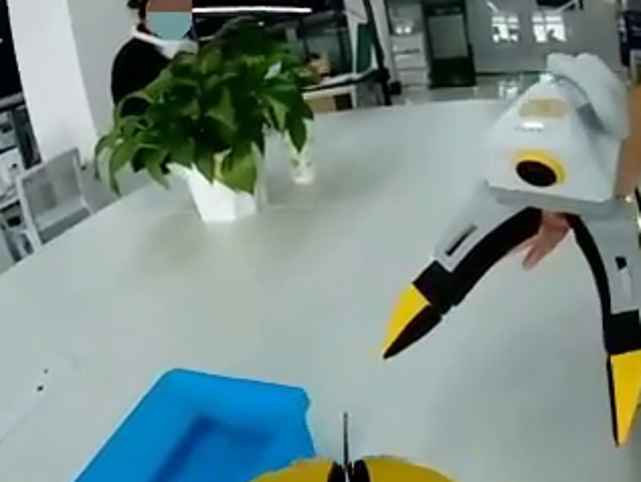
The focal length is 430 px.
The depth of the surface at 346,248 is 55.5 cm.
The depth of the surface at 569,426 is 23.3 cm.
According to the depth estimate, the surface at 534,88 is 19.7 cm from the camera.
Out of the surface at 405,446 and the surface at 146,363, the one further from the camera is the surface at 146,363.
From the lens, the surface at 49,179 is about 214.9 cm away.
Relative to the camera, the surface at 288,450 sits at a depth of 23.3 cm.
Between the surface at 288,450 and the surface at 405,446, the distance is 8.1 cm.
